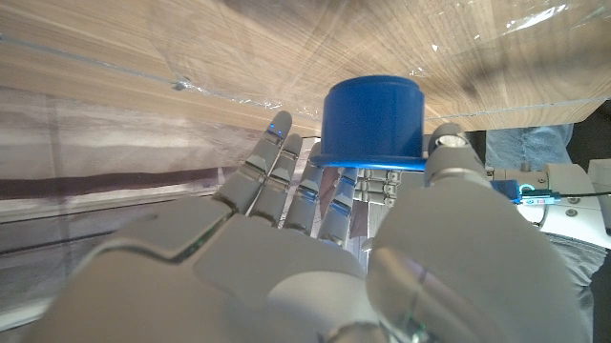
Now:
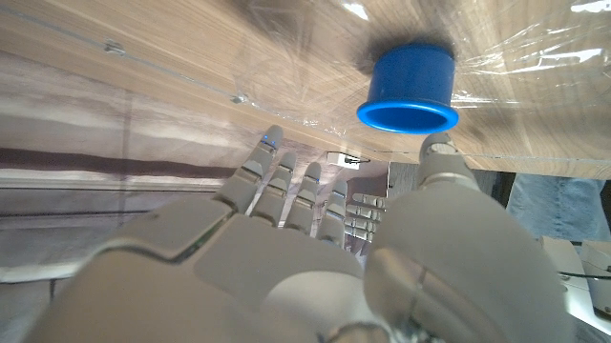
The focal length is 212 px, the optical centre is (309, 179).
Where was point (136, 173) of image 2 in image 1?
[77, 193]
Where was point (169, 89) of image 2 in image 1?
[95, 84]
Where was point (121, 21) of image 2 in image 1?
out of view
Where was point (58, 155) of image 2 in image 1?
out of view
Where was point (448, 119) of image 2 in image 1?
moved
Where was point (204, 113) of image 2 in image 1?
[154, 112]
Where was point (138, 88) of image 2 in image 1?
[58, 89]
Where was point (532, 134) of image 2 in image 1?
[510, 81]
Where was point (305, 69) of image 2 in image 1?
[243, 24]
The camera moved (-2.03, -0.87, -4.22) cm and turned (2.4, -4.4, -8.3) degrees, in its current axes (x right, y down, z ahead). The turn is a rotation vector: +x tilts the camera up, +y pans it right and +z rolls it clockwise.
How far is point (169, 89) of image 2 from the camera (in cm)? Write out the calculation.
In image 1: (95, 84)
Lens distortion: small, but non-square pixels can throw off triangulation
Depth by eye ≈ 41.7 cm
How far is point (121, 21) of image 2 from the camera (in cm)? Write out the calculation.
In image 1: out of view, so can't triangulate
Depth by eye ≈ 20.8 cm
